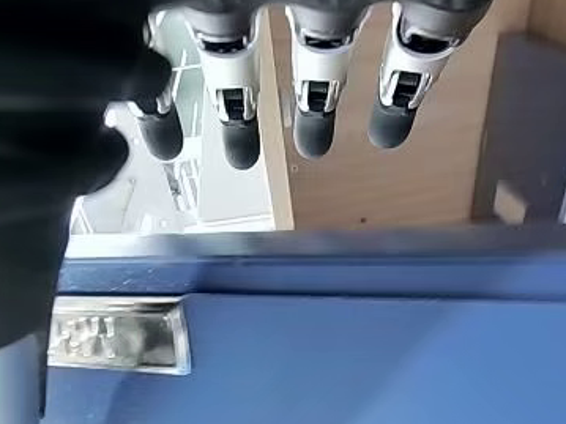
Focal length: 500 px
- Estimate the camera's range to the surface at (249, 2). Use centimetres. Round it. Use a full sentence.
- The z-distance from the camera to the surface at (249, 2) is 7 centimetres.
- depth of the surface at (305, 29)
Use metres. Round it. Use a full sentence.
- From the lens, the surface at (305, 29) is about 0.14 metres away.
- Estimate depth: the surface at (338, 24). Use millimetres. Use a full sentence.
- The surface at (338, 24) sits 142 millimetres from the camera.
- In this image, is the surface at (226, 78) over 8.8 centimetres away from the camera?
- yes
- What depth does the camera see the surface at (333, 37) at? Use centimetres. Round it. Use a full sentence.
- The distance from the camera to the surface at (333, 37) is 15 centimetres.
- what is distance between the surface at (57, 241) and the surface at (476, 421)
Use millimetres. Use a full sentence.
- Going straight from the surface at (57, 241) to the surface at (476, 421) covers 100 millimetres.
